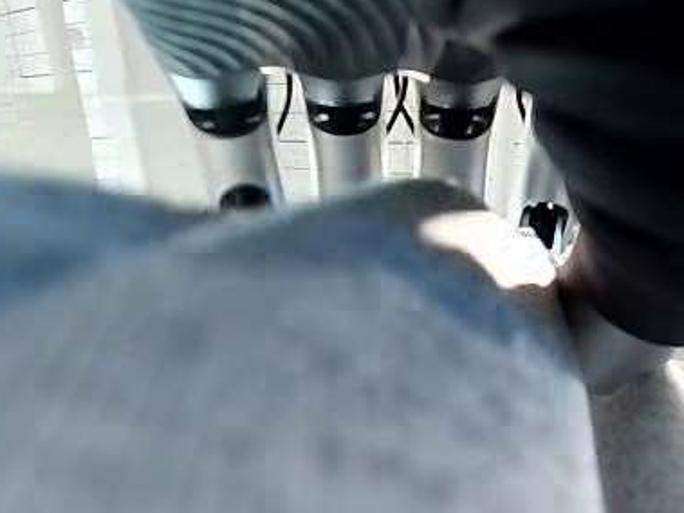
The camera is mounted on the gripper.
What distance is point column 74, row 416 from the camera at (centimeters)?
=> 7.1 cm.
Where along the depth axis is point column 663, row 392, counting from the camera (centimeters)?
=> 9.5 cm.
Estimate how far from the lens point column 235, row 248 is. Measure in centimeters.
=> 9.4 cm.
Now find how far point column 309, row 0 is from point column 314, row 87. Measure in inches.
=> 1.3 in.
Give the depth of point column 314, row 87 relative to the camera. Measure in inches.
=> 4.7 in.
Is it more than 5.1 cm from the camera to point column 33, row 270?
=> Yes.
